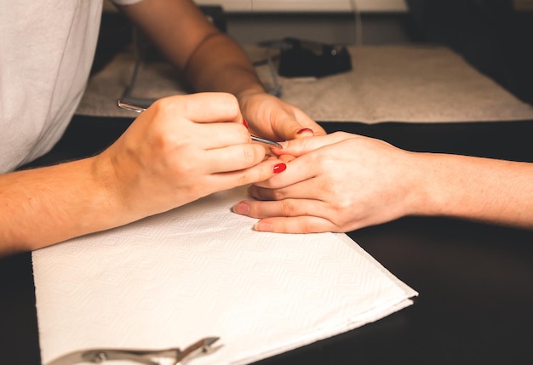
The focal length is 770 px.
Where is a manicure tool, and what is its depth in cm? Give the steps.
Pixel: (143, 109)
Opposite edges: (119, 104), (283, 146)
Apparent span = √((283 − 119)² + (146 − 104)²) = 169 px
True span ≈ 12.5 cm
Depth = focal length × true span / apparent span = 770 × 12.5 / 169 = 57.0 cm
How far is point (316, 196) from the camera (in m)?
0.59
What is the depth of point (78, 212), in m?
0.56
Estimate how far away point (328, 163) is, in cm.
58.9
